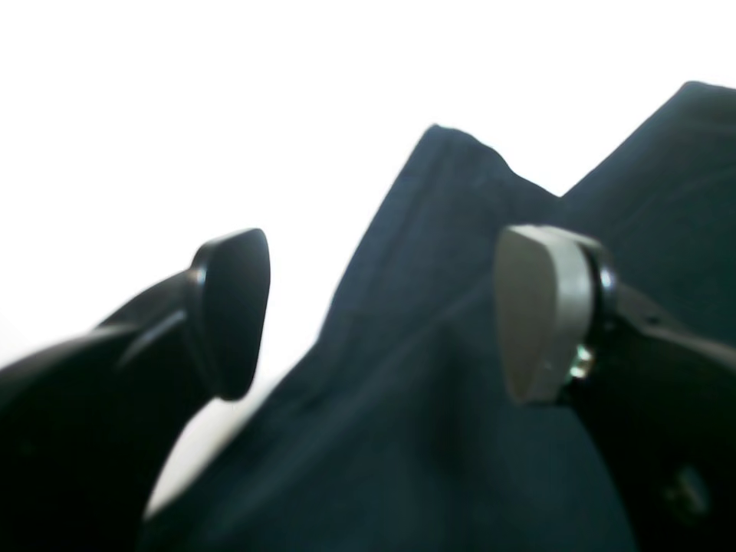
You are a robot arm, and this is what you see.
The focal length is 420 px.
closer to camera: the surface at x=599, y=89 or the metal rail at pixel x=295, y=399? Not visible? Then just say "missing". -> missing
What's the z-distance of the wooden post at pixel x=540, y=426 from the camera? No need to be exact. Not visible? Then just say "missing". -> missing
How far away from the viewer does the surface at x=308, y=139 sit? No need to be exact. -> about 190 mm
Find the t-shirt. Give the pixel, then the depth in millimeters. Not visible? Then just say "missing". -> x=694, y=231, 181 mm
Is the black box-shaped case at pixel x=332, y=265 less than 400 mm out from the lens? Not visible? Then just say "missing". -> missing
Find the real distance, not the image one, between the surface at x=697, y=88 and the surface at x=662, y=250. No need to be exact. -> about 108 mm
